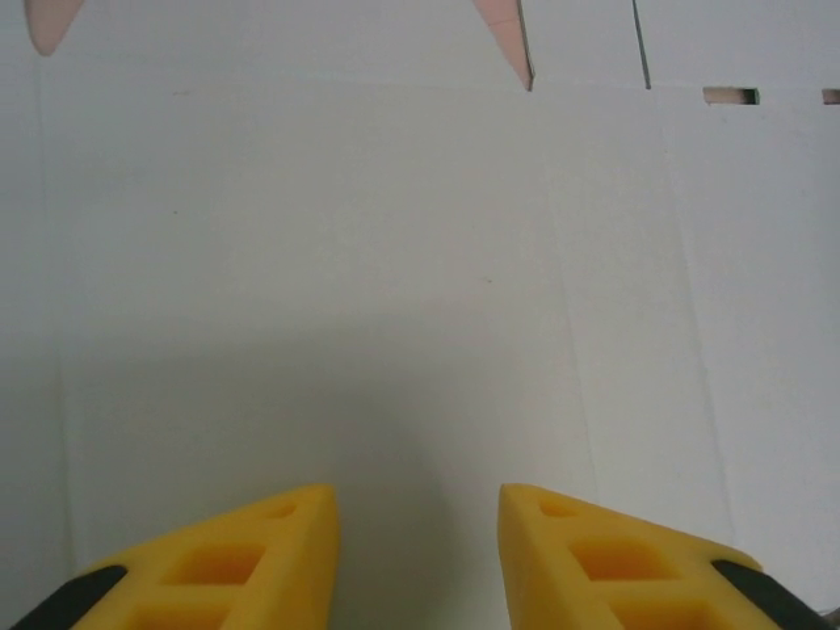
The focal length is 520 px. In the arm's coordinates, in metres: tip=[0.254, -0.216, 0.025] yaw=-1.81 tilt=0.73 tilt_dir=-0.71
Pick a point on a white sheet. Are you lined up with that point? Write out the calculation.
White sheet: at (394, 263)
Going straight down, the gripper lands at: (399, 503)
Error right in the image ≈ 0.000 m
Error up in the image ≈ 0.048 m
Image right, in the arm's axes = (cos(yaw), sin(yaw)) = (cos(-1.81), sin(-1.81)) = (-0.237, -0.972)
Image up, in the arm's axes = (-sin(yaw), cos(yaw)) = (0.972, -0.237)
Move = error right × image right + error up × image up = 0.000 × (-0.237, -0.972) + 0.048 × (0.972, -0.237) = (0.047, -0.011) m
New position = tip + move = (0.254, -0.216) + (0.047, -0.011) = (0.301, -0.227) m
Distance to move = √(0.047² + (-0.011)²) = 0.048 m
Lined up (within 0.02 m)? 0.048 ≥ 0.02, so no
